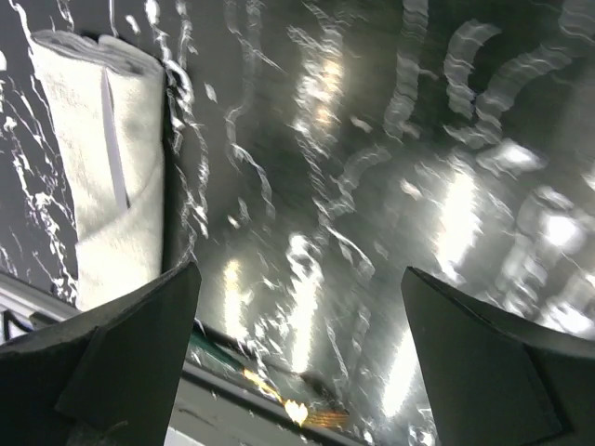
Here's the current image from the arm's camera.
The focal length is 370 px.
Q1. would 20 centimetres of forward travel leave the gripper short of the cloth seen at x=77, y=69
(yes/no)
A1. No.

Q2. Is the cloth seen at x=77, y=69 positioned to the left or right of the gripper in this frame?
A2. left

